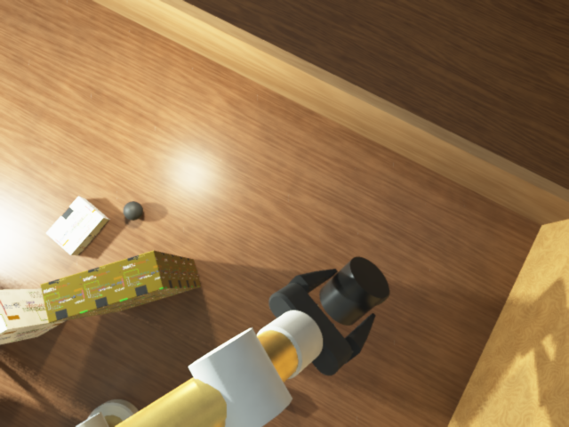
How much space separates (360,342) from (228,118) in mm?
588

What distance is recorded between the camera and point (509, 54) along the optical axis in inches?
72.03

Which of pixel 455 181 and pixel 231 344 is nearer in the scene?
pixel 231 344

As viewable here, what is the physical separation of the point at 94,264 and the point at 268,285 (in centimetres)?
36.5

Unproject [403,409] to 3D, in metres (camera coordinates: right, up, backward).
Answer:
(0.233, -0.385, -0.957)

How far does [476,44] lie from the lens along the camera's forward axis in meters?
1.839

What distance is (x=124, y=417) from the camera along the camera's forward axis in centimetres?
93.5

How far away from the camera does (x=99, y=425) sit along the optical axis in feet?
2.733

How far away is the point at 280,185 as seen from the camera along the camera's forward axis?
1026 millimetres

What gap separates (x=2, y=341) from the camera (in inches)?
33.49

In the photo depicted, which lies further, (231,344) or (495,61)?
(495,61)

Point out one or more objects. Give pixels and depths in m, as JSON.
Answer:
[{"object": "mug", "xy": [354, 291], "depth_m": 0.718}]

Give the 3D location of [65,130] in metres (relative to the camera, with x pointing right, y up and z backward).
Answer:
(-0.475, 0.180, -1.056)

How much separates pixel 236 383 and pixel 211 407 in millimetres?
34

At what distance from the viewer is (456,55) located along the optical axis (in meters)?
1.835

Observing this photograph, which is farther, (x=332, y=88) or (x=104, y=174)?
(x=104, y=174)

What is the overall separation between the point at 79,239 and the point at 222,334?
347 mm

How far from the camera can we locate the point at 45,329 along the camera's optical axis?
0.969 m
